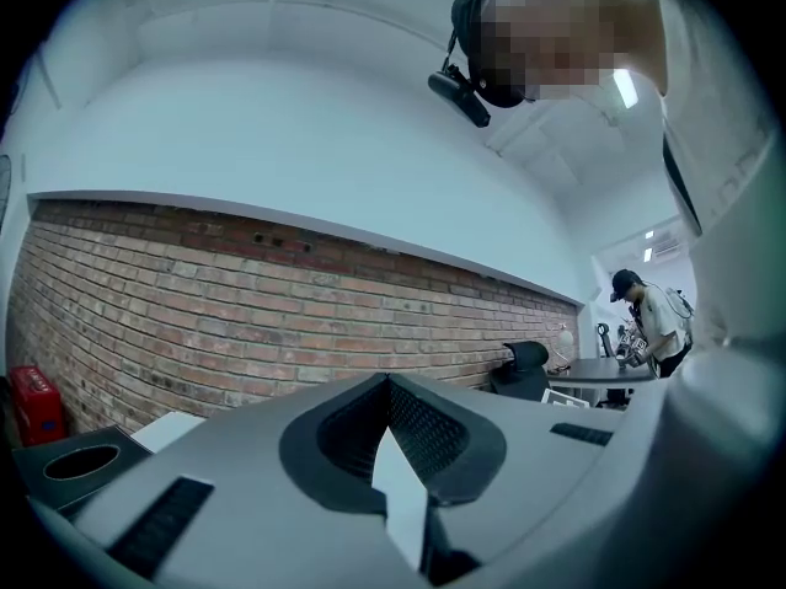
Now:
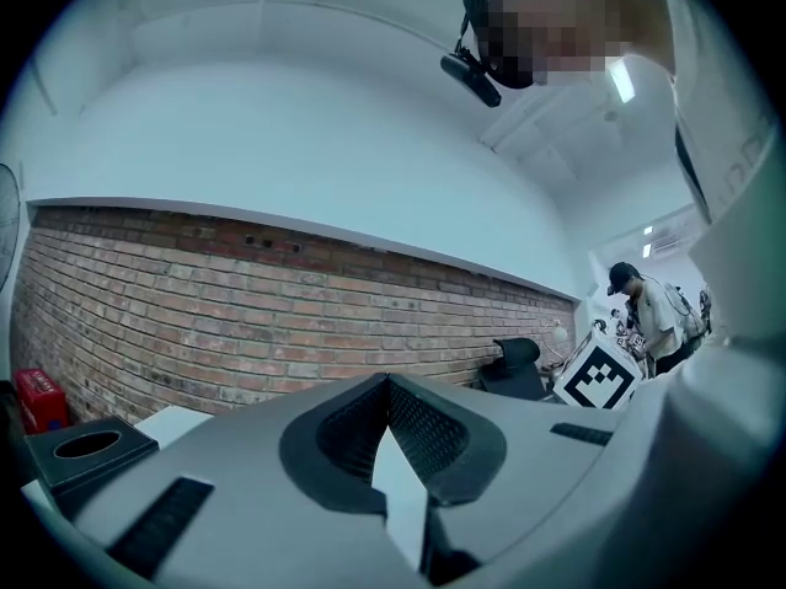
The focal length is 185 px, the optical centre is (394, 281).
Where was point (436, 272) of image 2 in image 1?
[446, 274]
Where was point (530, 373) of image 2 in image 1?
[539, 376]
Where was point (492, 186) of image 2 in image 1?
[499, 190]
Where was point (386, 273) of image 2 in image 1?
[398, 275]
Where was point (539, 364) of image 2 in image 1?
[546, 368]
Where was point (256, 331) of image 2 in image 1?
[264, 333]
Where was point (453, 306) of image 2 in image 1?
[463, 309]
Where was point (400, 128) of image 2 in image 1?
[410, 130]
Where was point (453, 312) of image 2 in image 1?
[463, 315]
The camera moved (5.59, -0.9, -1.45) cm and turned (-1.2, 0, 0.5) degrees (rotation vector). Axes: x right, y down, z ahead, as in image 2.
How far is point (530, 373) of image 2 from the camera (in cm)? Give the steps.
Same point in image 1: (539, 376)
Lens distortion: too large to triangulate
Depth by eye: about 93.2 cm
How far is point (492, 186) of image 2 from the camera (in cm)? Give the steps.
Same point in image 1: (499, 190)
Lens distortion: too large to triangulate
Depth by eye: about 134.3 cm
